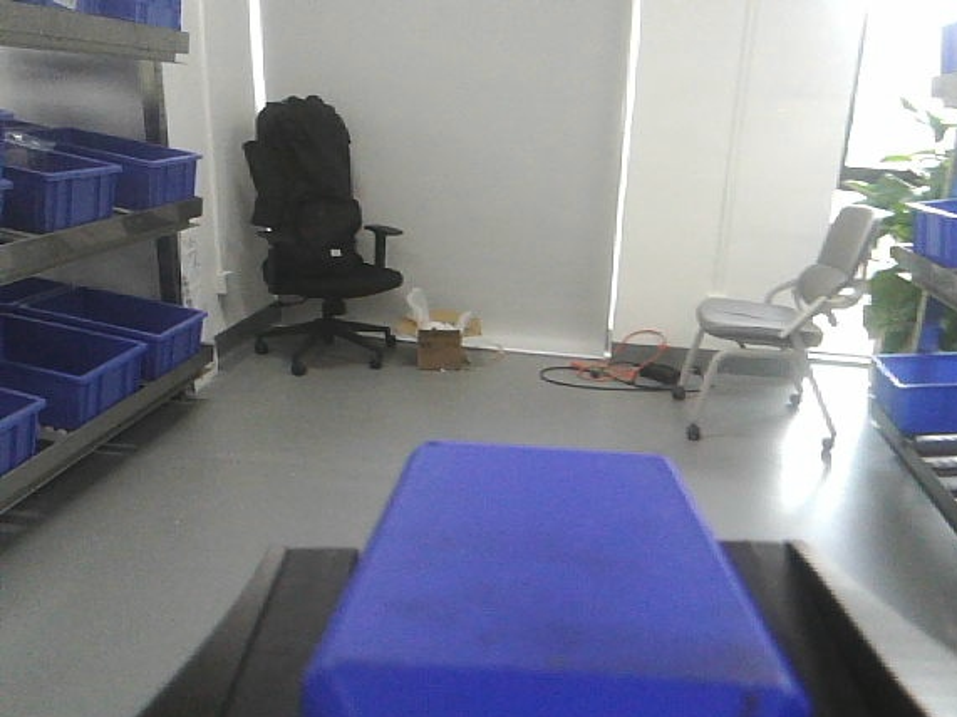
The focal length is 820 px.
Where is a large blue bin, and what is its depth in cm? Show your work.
Pixel: (545, 635)
Endpoints: (331, 623), (761, 623)
Span in the image = 761 - 331 = 430 px
True span ≈ 3.9 cm
Depth = focal length · true span / span in the image = 820 · 3.9 / 430 = 7.4 cm
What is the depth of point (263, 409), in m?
3.040
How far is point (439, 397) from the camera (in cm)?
324.4
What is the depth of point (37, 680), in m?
1.636
